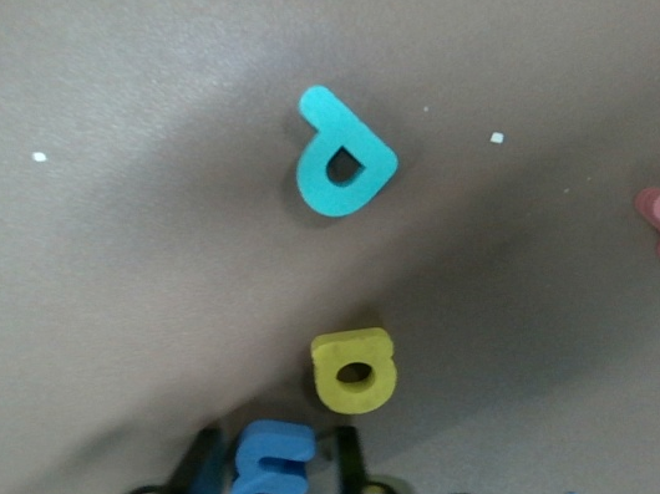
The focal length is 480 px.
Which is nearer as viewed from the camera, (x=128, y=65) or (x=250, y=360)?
(x=128, y=65)

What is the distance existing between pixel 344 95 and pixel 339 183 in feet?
0.077

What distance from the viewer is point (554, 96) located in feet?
0.454

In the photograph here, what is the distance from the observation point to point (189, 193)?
0.133 metres

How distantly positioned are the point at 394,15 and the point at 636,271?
0.349 feet

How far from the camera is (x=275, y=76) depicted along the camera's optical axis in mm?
129

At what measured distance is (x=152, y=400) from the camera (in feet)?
0.473

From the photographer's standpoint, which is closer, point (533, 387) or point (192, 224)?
point (192, 224)

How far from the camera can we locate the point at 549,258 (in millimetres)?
148

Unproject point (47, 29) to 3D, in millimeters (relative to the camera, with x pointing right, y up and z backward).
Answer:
(-72, 55, -121)

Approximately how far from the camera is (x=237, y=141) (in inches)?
5.18

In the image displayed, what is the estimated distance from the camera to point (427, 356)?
0.151m

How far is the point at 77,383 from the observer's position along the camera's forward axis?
0.140 metres

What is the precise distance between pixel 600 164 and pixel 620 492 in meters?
0.115

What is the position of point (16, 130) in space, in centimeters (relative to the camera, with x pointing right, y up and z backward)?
(-8.3, 3.1, -12.5)

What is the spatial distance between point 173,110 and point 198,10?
2.6cm

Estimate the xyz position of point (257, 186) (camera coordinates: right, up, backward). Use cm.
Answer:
(-2.0, 1.7, -13.5)

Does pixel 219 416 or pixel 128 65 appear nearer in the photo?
pixel 128 65

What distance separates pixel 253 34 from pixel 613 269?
4.96 inches

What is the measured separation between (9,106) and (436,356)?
140 millimetres

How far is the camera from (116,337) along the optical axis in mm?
139
